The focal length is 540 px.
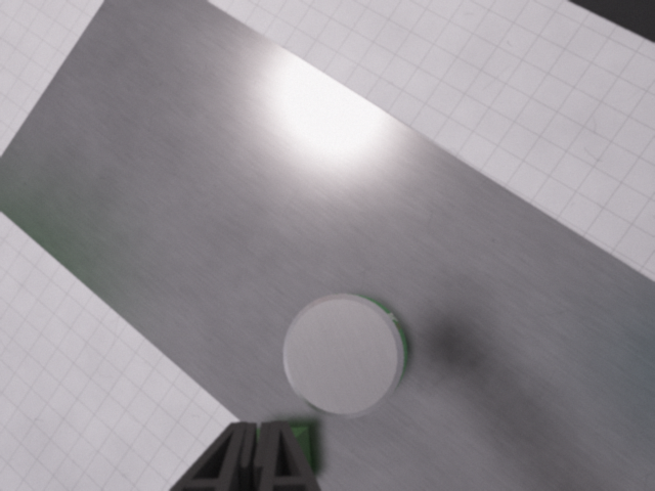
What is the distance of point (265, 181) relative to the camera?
43.0cm

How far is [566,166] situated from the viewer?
0.379m

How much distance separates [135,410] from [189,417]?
0.048 metres

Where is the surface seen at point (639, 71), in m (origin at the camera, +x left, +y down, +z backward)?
(-0.217, -0.122, -0.375)

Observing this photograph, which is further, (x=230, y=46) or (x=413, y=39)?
(x=230, y=46)

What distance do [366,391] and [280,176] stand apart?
7.03 inches

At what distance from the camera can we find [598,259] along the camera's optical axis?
368mm

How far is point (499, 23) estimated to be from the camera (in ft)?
1.314

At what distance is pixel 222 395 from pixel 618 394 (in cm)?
28.3

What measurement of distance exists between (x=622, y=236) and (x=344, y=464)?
0.253 meters

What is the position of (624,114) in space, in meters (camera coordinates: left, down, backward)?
(-0.207, -0.092, -0.374)

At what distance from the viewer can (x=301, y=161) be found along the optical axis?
0.425 metres

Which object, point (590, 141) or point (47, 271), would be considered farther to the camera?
point (47, 271)

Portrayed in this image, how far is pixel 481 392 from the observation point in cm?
37.6

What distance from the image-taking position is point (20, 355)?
0.467 meters

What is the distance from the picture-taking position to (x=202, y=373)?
426 millimetres

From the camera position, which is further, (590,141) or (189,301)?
(189,301)
